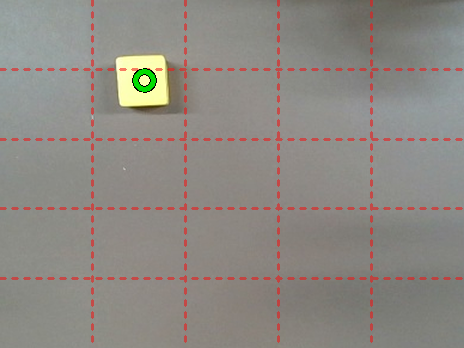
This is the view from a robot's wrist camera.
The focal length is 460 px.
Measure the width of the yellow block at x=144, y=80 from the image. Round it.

about 5 cm

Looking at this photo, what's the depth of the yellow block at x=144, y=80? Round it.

about 47 cm

